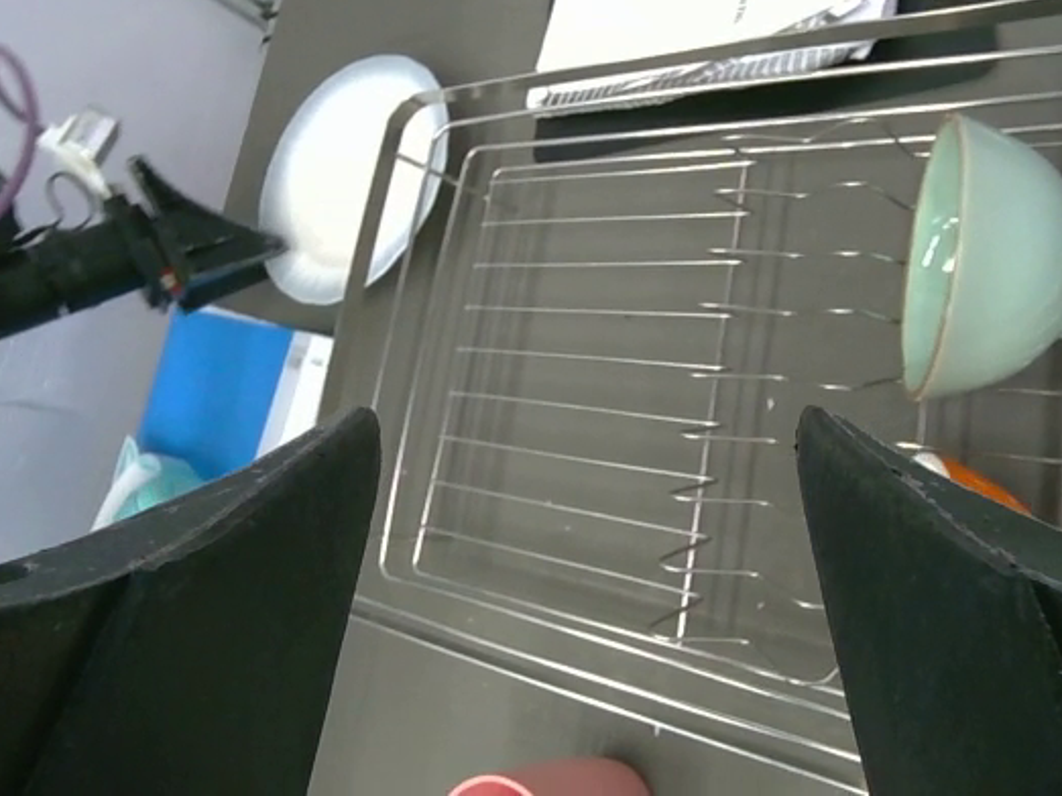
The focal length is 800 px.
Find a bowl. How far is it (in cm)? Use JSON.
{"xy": [1008, 261], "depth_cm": 28.1}
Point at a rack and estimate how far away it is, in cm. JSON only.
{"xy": [619, 326], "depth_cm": 50.8}
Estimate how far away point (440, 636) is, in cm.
51.8
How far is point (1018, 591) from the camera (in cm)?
7.1
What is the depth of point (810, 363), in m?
0.438
